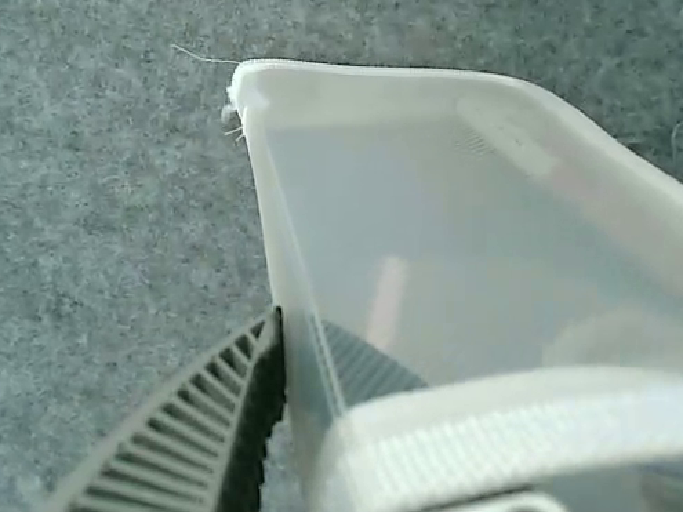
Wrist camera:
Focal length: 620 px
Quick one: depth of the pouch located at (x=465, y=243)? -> 26.4 centimeters, roughly.
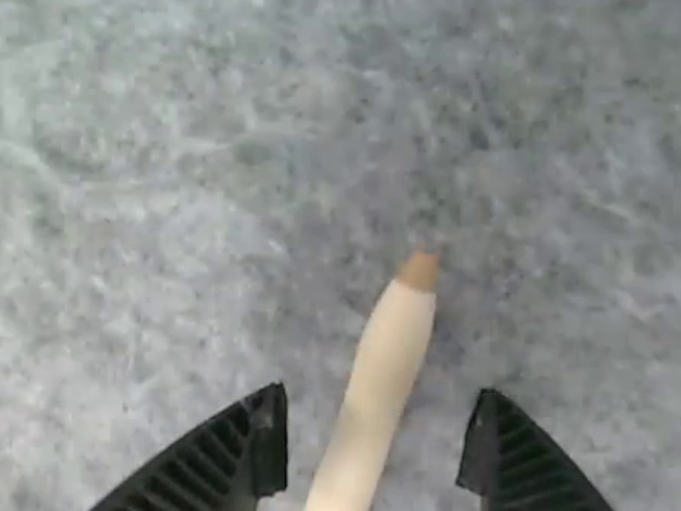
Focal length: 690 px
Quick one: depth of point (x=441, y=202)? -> 11.9 centimeters, roughly.
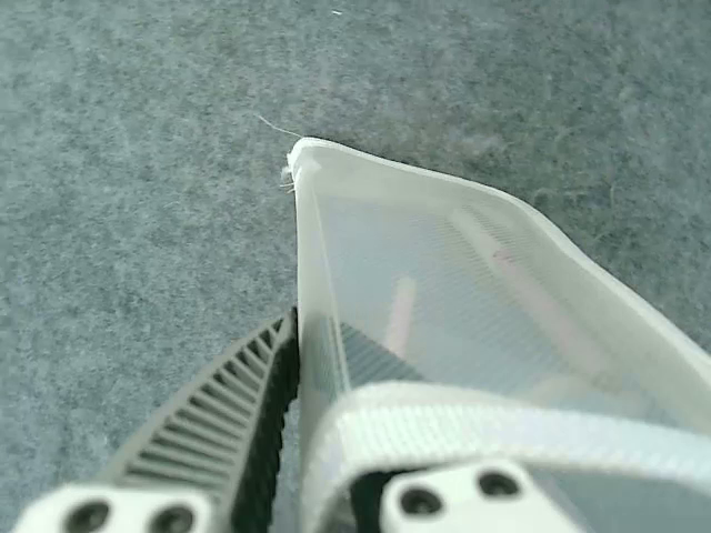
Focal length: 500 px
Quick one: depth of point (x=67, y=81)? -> 26.2 centimeters, roughly.
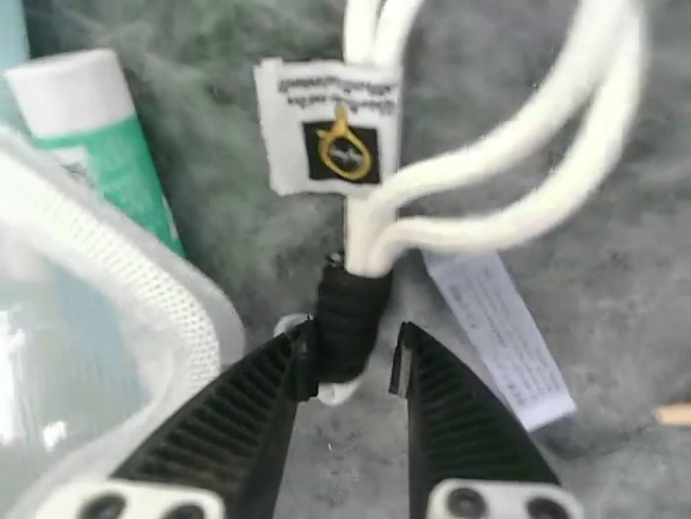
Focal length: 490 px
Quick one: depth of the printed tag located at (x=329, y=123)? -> 11.2 centimeters, roughly.
